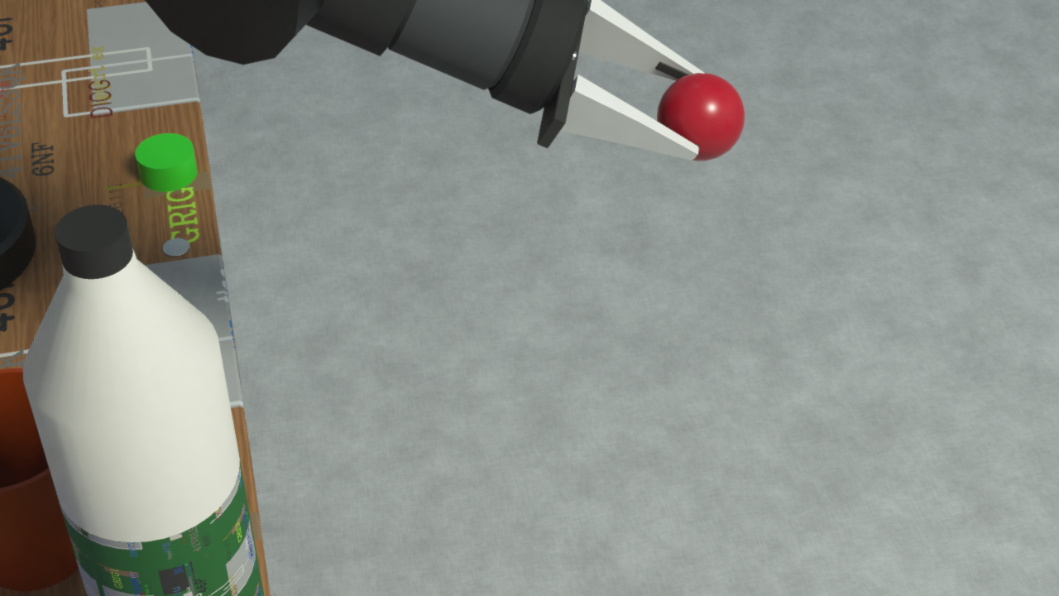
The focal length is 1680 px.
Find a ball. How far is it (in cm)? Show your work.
Pixel: (703, 113)
Opposite edges: (675, 82), (732, 146)
Size in the image = sqrt((732 - 675)^2 + (146 - 82)^2) = 86 px
True size ≈ 4.1 cm
Distance = focal length * true size / size in the image = 1680 * 4.1 / 86 = 80.1 cm
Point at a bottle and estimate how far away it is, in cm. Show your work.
Pixel: (137, 425)
Opposite edges: (36, 425), (227, 391)
Size in the image = sqrt((227 - 36)^2 + (425 - 391)^2) = 194 px
True size ≈ 8.5 cm
Distance = focal length * true size / size in the image = 1680 * 8.5 / 194 = 73.6 cm
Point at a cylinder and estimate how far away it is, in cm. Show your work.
Pixel: (166, 162)
Opposite edges: (138, 168), (194, 156)
Size in the image = sqrt((194 - 138)^2 + (168 - 156)^2) = 57 px
True size ≈ 4.0 cm
Distance = focal length * true size / size in the image = 1680 * 4.0 / 57 = 117.9 cm
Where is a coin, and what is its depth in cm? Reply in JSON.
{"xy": [175, 247], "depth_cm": 116.3}
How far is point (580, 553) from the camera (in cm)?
186.5
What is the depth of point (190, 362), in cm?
74.3
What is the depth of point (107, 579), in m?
0.81
